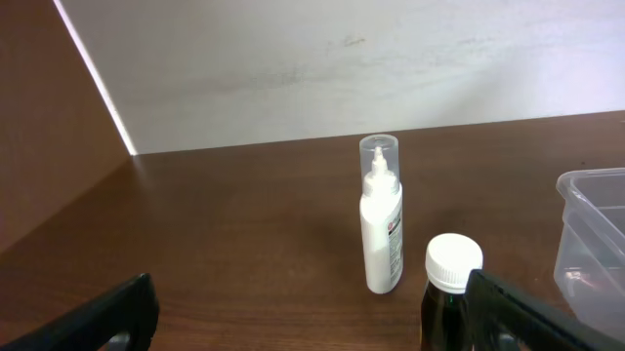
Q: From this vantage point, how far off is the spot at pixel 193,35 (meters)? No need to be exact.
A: Looks like 0.59 m.
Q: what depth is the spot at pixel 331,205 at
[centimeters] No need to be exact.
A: It's about 44 cm away.
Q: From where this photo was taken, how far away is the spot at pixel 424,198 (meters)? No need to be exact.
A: 0.42 m.
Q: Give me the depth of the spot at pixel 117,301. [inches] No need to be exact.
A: I'd estimate 3 in.
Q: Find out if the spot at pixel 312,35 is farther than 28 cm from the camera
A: Yes
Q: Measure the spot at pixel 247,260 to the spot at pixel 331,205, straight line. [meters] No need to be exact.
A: 0.14 m
